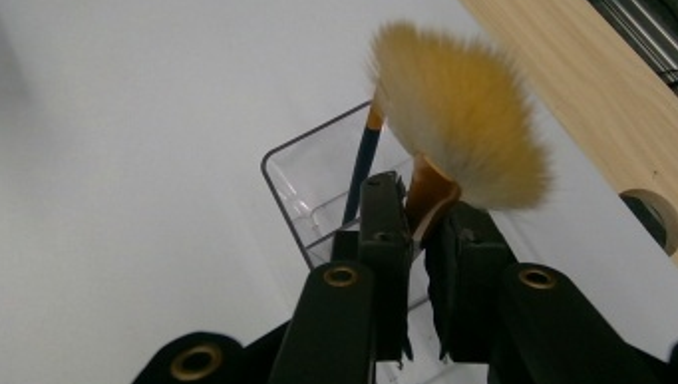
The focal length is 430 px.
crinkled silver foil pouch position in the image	not in frame
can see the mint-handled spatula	no
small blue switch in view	no
brush pixel	(460, 130)
